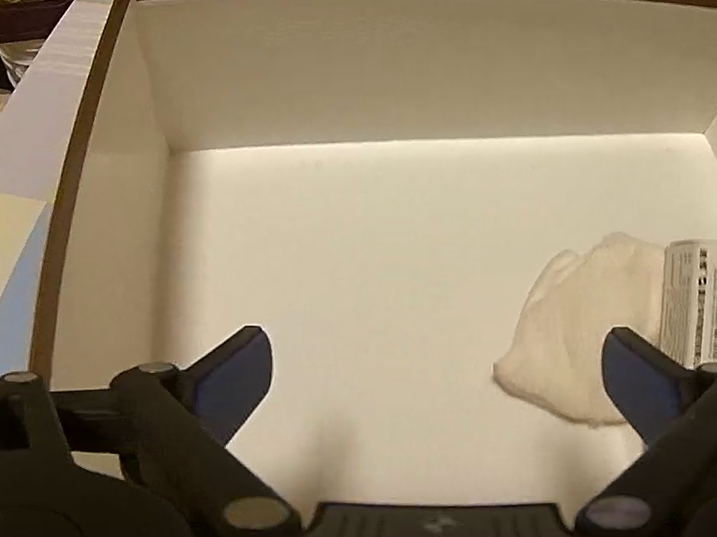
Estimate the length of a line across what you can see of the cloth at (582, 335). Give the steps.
Physical size ~ 8.5 cm
Edge pixels: (551, 411), (624, 234)
Size in the image = sqrt((624 - 551)**2 + (411 - 234)**2) = 191 px
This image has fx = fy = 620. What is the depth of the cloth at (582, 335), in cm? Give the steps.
Depth = focal length * physical size / size in the image = 620 * 8.5 / 191 = 27.6 cm
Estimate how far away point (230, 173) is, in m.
0.32
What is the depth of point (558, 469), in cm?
24.8
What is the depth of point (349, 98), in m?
0.31
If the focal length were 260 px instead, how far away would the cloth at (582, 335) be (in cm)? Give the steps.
Depth = focal length * physical size / size in the image = 260 * 8.5 / 191 = 11.6 cm
